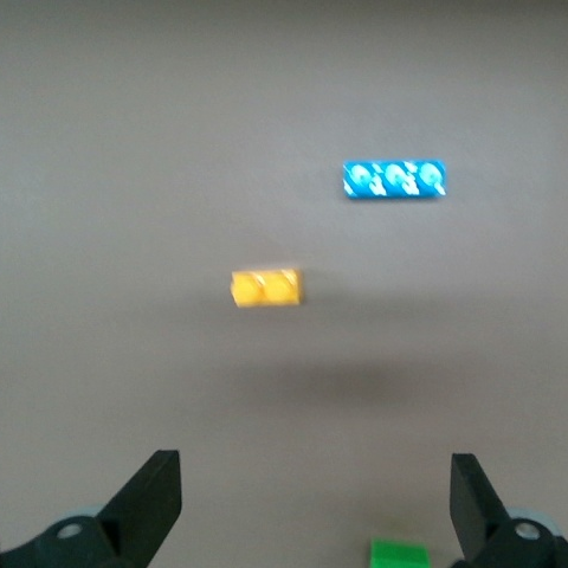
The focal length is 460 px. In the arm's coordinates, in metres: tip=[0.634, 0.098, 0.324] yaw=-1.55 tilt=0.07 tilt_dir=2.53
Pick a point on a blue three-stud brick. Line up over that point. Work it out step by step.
Blue three-stud brick: at (394, 181)
Spot straight below the gripper: (350, 302)
Error right in the image ≈ 0.044 m
Error up in the image ≈ 0.121 m
Image right, in the arm's axes = (cos(yaw), sin(yaw)) = (cos(-1.55), sin(-1.55)) = (0.021, -1.000)
Image up, in the arm's axes = (-sin(yaw), cos(yaw)) = (1.000, 0.021)
Move = error right × image right + error up × image up = 0.044 × (0.021, -1.000) + 0.121 × (1.000, 0.021) = (0.122, -0.041) m
Target = tip + move = (0.634, 0.098) + (0.122, -0.041) = (0.756, 0.057) m
Distance to move = √(0.122² + (-0.041)²) = 0.129 m
Lined up before moving (within 0.02 m)? 0.129 ≥ 0.02, so no
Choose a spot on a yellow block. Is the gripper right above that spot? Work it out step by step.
Yellow block: at (266, 288)
Spot straight below the gripper: (350, 302)
Error right in the image ≈ -0.079 m
Error up in the image ≈ 0.023 m
Image right, in the arm's axes = (cos(yaw), sin(yaw)) = (cos(-1.55), sin(-1.55)) = (0.021, -1.000)
Image up, in the arm's axes = (-sin(yaw), cos(yaw)) = (1.000, 0.021)
Move = error right × image right + error up × image up = -0.079 × (0.021, -1.000) + 0.023 × (1.000, 0.021) = (0.021, 0.079) m
Target = tip + move = (0.634, 0.098) + (0.021, 0.079) = (0.655, 0.177) m
Distance to move = √(0.021² + 0.079²) = 0.082 m
Lined up (within 0.02 m)? 0.082 ≥ 0.02, so no
